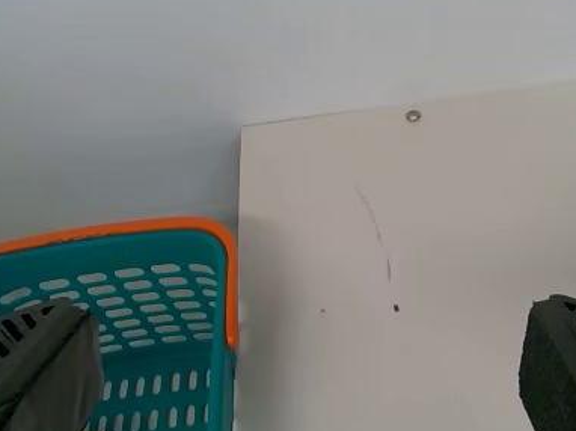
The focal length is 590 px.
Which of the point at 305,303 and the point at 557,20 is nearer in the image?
the point at 305,303

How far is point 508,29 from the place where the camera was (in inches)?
20.23

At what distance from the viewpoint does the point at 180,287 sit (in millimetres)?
541

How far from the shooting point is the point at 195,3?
50.3 centimetres

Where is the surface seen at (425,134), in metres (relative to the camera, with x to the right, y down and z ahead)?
(0.130, -0.075, 0.550)

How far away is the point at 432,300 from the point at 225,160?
0.289m

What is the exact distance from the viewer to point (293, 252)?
50.2 cm

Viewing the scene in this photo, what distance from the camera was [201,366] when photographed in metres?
0.610

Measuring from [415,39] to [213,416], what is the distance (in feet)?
1.180

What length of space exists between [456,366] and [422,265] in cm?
9.0

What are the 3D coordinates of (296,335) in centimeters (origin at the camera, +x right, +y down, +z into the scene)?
(0.7, 9.4, 45.6)

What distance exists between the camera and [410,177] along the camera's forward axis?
523 mm

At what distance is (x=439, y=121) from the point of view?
1.822ft

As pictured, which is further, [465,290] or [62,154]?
[62,154]

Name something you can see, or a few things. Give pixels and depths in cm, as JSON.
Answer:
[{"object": "teal basket", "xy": [213, 407], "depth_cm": 36.9}]

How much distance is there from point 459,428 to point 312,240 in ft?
0.647

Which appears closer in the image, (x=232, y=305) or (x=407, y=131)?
(x=232, y=305)

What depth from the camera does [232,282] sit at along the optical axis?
1.376 feet
